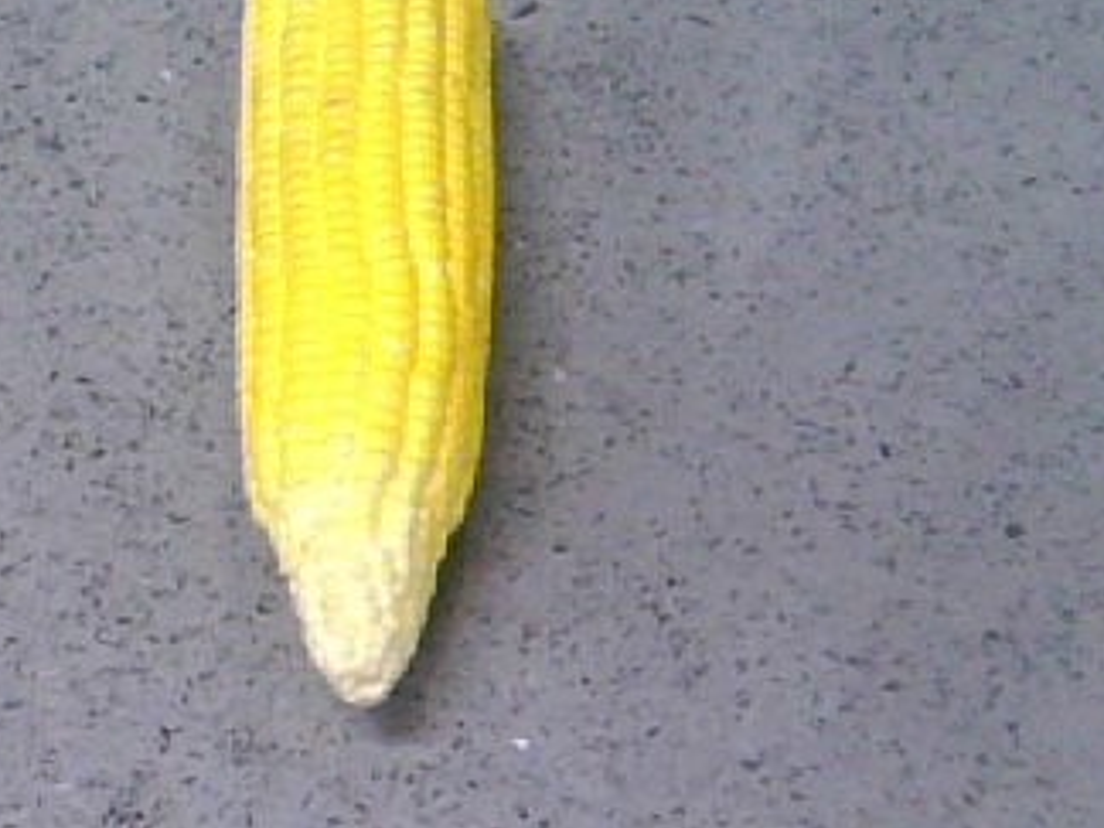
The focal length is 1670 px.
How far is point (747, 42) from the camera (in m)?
0.388
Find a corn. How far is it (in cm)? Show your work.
Pixel: (369, 46)
Edge pixels: (240, 291), (488, 291)
Apparent size = 488 - 240 = 248 px
Actual size ≈ 4.4 cm
Depth = focal length · actual size / apparent size = 1670 · 4.4 / 248 = 29.6 cm
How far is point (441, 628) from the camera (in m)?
0.297
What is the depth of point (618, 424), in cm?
32.4
